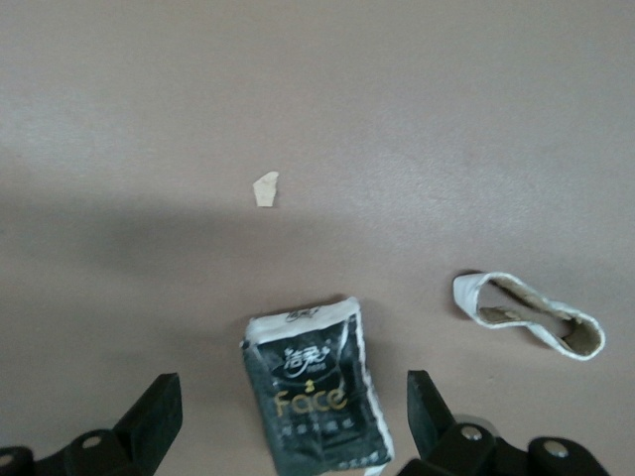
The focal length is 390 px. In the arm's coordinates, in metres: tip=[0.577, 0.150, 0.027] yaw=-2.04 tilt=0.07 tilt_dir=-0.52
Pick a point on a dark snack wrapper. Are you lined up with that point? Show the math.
Dark snack wrapper: at (314, 397)
Going straight down, the gripper lands at: (294, 379)
Error right in the image: about 0.008 m
Error up in the image: about -0.007 m
Image right, in the arm's axes = (cos(yaw), sin(yaw)) = (cos(-2.04), sin(-2.04)) = (-0.452, -0.892)
Image up, in the arm's axes = (-sin(yaw), cos(yaw)) = (0.892, -0.452)
Move = error right * image right + error up * image up = 0.008 * (-0.452, -0.892) + (-0.007) * (0.892, -0.452) = (-0.010, -0.004) m
Goal = tip + move = (0.577, 0.150) + (-0.010, -0.004) = (0.567, 0.146) m
Distance to move = sqrt((-0.010)^2 + (-0.004)^2) = 0.011 m
Lined up (within 0.02 m)? 0.011 < 0.02, so yes
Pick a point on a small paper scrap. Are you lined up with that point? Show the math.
Small paper scrap: at (264, 188)
Going straight down, the gripper lands at: (294, 379)
Error right in the image: about -0.015 m
Error up in the image: about 0.083 m
Image right, in the arm's axes = (cos(yaw), sin(yaw)) = (cos(-2.04), sin(-2.04)) = (-0.452, -0.892)
Image up, in the arm's axes = (-sin(yaw), cos(yaw)) = (0.892, -0.452)
Move = error right * image right + error up * image up = -0.015 * (-0.452, -0.892) + 0.083 * (0.892, -0.452) = (0.081, -0.024) m
Goal = tip + move = (0.577, 0.150) + (0.081, -0.024) = (0.658, 0.126) m
Distance to move = sqrt(0.081^2 + (-0.024)^2) = 0.084 m
Lined up (within 0.02 m)? 0.084 >= 0.02, so no
